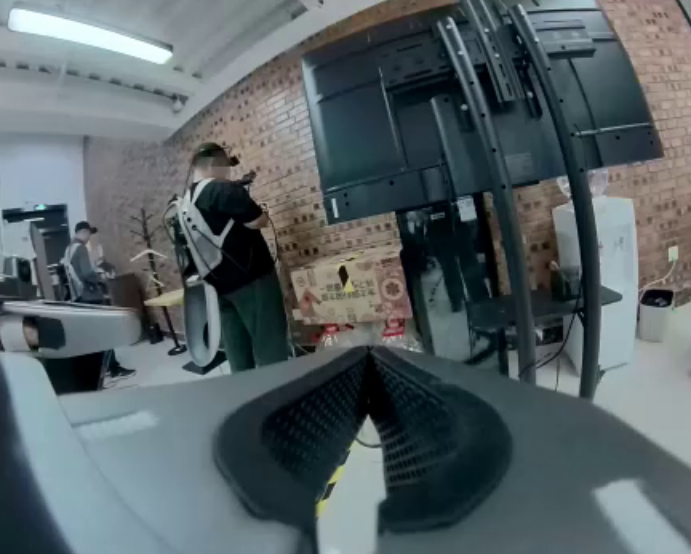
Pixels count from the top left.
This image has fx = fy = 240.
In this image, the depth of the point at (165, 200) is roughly 236.5 centimeters.
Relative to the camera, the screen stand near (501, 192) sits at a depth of 45.8 centimeters.
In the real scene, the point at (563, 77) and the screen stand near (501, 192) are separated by 44.3 centimeters, point to point.
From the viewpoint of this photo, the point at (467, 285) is 91.8 centimeters away.
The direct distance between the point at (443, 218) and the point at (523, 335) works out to 53.5 centimeters.
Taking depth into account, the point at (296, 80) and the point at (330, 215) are 135.4 centimeters apart.
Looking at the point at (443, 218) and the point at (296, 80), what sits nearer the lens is the point at (443, 218).
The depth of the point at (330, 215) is 74.1 centimeters.
